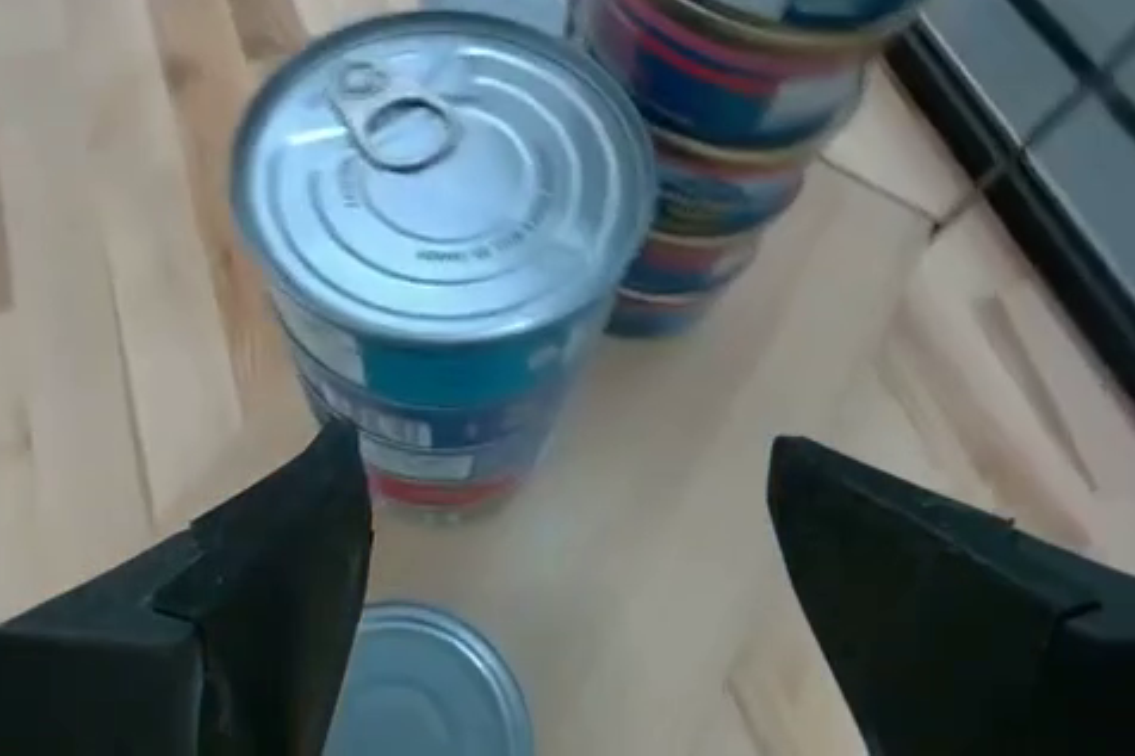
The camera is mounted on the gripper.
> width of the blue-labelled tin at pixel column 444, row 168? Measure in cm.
Around 8.5 cm.
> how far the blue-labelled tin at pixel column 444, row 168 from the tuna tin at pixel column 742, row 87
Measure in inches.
Around 3.1 in.
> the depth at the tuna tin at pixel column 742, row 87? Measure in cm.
Around 18.8 cm.
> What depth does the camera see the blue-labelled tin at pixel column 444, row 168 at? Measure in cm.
Around 16.2 cm.
